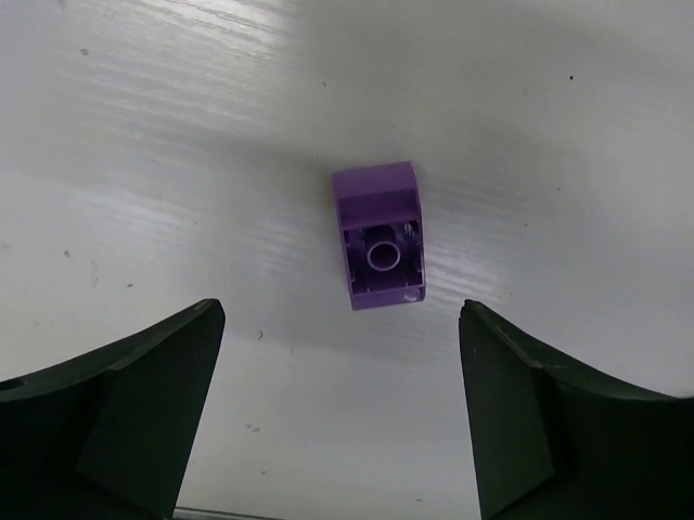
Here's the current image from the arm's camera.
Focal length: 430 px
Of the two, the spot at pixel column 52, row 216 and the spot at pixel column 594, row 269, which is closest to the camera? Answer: spot at pixel column 52, row 216
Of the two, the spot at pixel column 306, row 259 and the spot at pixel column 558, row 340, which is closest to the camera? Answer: spot at pixel column 306, row 259
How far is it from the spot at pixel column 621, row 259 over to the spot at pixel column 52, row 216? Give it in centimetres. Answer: 25.3
